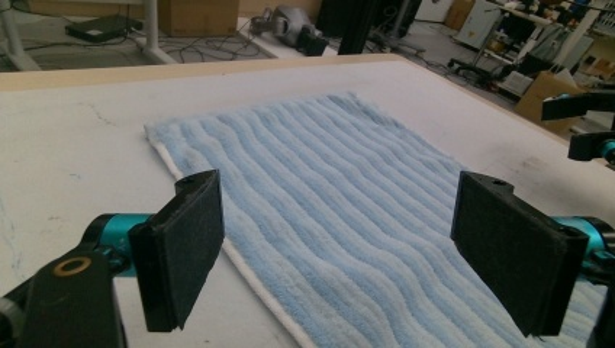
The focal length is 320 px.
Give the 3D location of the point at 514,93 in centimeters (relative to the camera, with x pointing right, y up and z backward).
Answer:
(197.8, 77.3, -299.5)

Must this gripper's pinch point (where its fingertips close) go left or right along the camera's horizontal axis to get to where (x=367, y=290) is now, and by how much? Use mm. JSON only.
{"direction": "right", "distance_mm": 25}

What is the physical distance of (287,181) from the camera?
0.791 feet

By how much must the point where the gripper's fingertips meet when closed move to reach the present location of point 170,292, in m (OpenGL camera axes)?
(-0.039, -0.018, 0.046)

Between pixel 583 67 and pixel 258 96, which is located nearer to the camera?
pixel 258 96

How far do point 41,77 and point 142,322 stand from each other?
24.9 centimetres

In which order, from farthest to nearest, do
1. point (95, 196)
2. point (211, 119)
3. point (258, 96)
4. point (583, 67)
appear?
point (583, 67) → point (258, 96) → point (211, 119) → point (95, 196)

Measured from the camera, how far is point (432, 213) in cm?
25.6

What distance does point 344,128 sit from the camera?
13.08 inches

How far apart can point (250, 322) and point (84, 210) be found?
0.113 m

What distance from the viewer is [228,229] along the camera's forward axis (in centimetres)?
19.1

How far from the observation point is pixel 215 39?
2.254 metres

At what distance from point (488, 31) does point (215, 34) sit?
3.169m

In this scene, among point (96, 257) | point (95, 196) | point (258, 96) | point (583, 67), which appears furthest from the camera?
point (583, 67)

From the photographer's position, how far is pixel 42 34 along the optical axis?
1.679 m

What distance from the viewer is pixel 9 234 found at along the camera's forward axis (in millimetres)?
155

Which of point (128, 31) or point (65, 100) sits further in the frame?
point (128, 31)

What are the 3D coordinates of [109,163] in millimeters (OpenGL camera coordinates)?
(-132, 7, -209)

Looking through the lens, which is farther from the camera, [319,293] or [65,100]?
[65,100]

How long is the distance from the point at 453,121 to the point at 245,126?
11.74 inches

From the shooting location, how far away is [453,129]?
16.09 inches

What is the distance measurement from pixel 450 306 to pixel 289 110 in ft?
0.754

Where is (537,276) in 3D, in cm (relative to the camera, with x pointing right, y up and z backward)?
(4.9, -2.2, -6.6)

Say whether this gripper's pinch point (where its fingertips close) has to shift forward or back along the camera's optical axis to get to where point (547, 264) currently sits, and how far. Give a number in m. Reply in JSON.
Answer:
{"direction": "back", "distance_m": 0.050}

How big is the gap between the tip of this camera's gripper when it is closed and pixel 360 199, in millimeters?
139

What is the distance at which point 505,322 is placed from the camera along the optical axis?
191mm

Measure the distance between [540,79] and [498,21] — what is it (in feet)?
4.129
